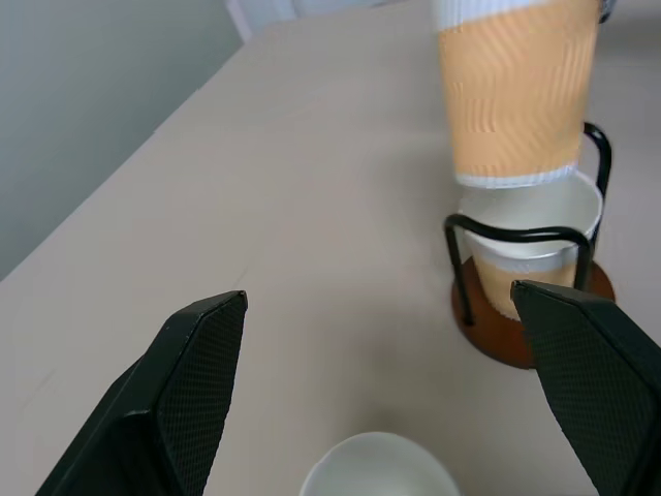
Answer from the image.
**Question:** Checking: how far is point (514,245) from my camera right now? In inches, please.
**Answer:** 8.3

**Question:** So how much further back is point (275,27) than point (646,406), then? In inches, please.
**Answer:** 30.4

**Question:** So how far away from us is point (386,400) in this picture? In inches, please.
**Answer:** 10.5

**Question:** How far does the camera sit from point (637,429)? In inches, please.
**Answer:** 2.4

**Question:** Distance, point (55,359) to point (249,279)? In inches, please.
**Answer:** 8.9

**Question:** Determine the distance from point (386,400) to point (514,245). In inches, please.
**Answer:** 5.1

